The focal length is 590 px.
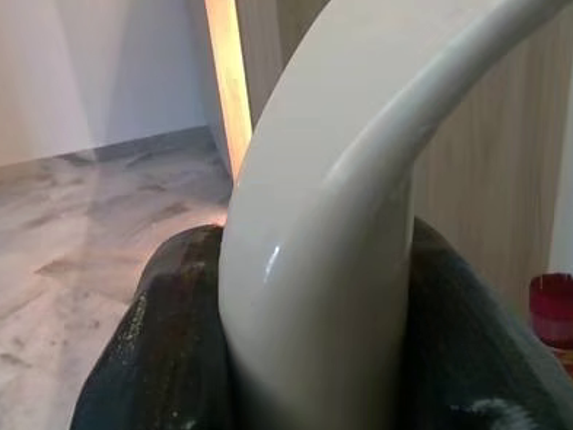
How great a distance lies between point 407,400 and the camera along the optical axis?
0.07 meters

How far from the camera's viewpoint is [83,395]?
0.06 meters

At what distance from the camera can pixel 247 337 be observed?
0.197ft

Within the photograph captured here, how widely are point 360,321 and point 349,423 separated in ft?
0.04

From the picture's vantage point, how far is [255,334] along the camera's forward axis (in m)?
0.06

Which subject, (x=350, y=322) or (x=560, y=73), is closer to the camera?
(x=350, y=322)

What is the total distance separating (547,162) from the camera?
987 millimetres

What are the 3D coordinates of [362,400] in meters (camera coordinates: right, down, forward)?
(0.008, 0.020, 0.062)

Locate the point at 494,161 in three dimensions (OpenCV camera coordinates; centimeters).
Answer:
(32.3, -8.3, 96.8)

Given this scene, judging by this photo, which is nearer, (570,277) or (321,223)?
(321,223)

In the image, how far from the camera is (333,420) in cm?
6.2

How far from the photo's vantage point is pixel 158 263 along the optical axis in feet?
0.25

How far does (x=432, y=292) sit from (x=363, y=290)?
0.045 ft

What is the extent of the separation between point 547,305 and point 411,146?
92.8 cm

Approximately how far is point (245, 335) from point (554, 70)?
977 millimetres

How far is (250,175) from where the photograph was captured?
0.07 meters

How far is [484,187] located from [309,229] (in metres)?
0.98

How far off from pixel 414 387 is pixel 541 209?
1041mm

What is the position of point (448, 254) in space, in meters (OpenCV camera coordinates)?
(0.020, 0.005, 0.075)

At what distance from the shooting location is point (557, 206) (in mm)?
1021
